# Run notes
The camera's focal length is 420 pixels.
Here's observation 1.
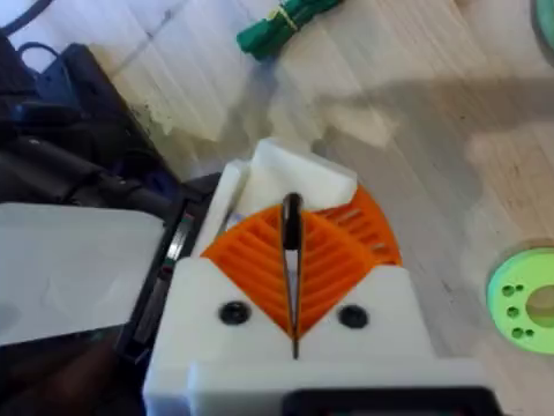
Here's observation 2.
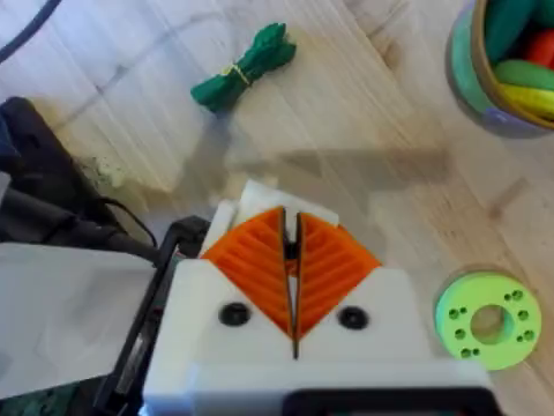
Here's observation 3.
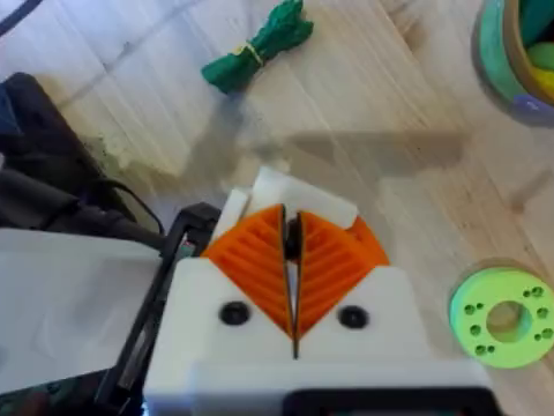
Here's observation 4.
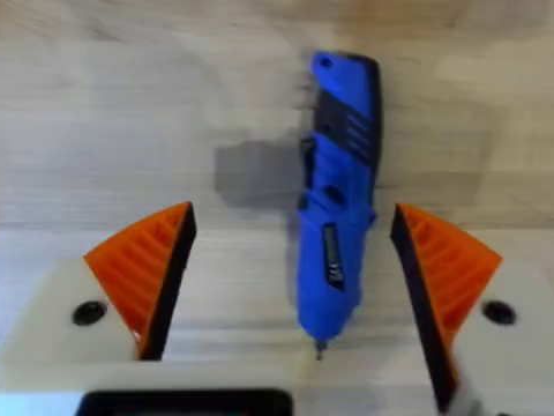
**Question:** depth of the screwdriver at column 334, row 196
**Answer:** The depth of the screwdriver at column 334, row 196 is 27.8 cm.

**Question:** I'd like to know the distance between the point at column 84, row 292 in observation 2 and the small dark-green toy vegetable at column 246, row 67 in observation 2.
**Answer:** Measured in 3D, the distance from the point at column 84, row 292 in observation 2 to the small dark-green toy vegetable at column 246, row 67 in observation 2 is 24.7 cm.

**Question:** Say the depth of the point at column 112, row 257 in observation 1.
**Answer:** The distance from the camera to the point at column 112, row 257 in observation 1 is 19.7 cm.

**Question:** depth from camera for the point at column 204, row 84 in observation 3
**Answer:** The point at column 204, row 84 in observation 3 appears at a camera distance of 37.4 cm.

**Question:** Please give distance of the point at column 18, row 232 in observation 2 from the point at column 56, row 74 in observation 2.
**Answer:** A straight line from the point at column 18, row 232 in observation 2 to the point at column 56, row 74 in observation 2 would be 24.3 cm long.

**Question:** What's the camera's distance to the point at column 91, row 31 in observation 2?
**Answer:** Looking through the camera, the point at column 91, row 31 in observation 2 is about 39.2 cm away.

